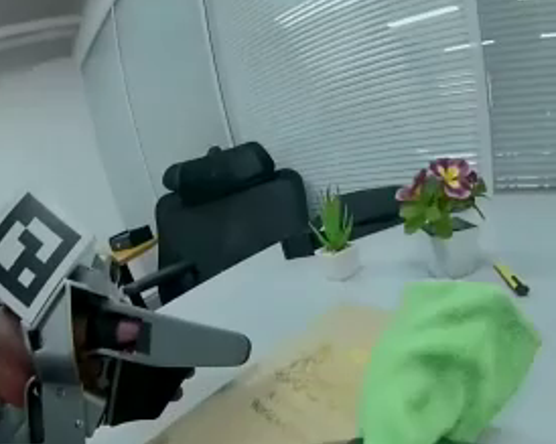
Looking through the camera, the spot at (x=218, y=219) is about 121.6 centimetres away.
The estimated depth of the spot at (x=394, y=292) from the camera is 35.9 centimetres.
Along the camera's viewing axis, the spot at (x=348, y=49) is 94.7 centimetres out.
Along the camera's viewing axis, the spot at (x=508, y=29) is 59.5 centimetres out.
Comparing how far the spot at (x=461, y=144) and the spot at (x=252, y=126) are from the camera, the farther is the spot at (x=252, y=126).
